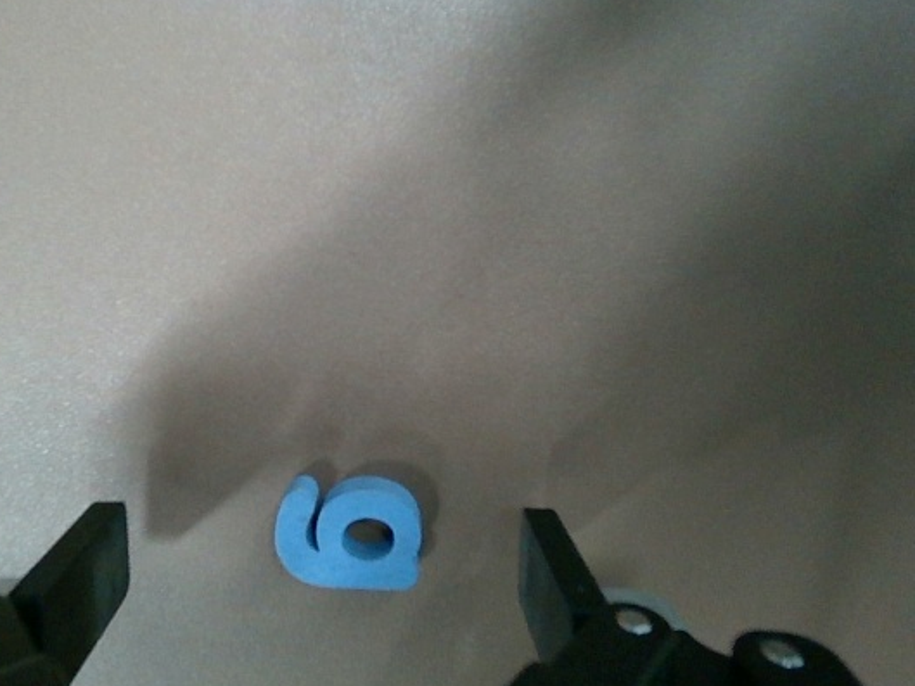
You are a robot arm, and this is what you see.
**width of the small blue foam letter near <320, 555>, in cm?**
3.2 centimeters

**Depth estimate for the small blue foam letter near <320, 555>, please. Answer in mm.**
150 millimeters

